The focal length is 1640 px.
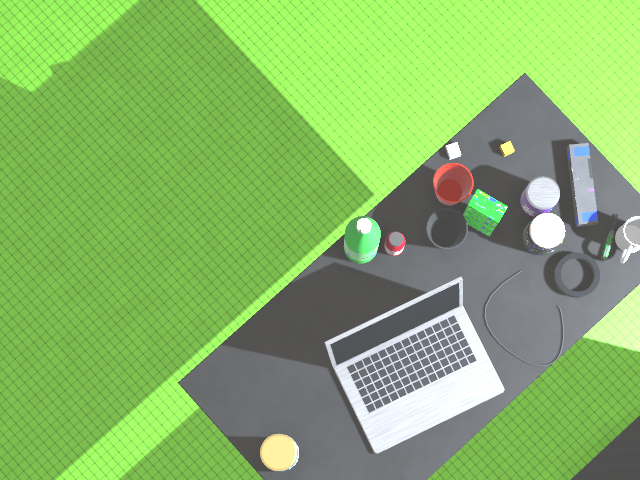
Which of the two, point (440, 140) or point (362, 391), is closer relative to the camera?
point (362, 391)

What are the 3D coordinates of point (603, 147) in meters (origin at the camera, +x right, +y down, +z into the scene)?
(0.792, -0.258, 4.573)

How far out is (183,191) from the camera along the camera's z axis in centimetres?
455.7

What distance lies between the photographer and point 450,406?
358.2cm

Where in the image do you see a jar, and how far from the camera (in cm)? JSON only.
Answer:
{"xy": [544, 234], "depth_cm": 354.3}

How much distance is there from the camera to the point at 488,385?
141.30 inches

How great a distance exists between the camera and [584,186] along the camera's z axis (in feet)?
11.914

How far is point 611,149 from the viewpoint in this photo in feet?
15.001

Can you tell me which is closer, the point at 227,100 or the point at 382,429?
the point at 382,429

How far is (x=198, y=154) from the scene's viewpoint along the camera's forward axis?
15.002ft

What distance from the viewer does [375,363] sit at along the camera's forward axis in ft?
11.797

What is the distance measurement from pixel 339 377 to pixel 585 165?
2.366 ft

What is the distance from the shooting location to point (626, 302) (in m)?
4.508

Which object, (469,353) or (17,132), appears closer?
(469,353)

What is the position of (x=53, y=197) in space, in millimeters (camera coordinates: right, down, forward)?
(-741, -118, 4555)

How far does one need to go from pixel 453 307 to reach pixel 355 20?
51.34 inches

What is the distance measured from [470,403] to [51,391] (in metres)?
1.388

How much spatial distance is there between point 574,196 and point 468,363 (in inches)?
17.34

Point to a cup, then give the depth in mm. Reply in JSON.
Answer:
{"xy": [452, 183], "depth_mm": 3665}
